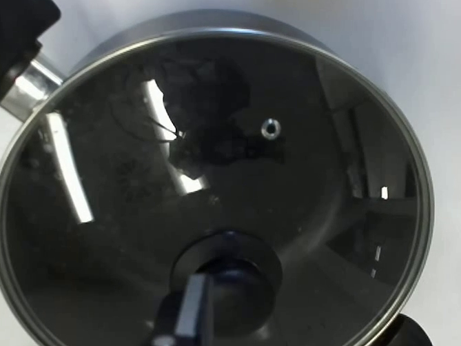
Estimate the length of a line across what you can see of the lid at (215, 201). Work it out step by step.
True size ~ 23.6 cm
Edge pixels: (3, 173), (429, 231)
Size in pixels = sqrt((429 - 3)**2 + (231 - 173)**2) = 430 px
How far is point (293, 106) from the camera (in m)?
0.25
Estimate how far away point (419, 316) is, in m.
0.47
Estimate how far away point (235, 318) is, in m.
0.25
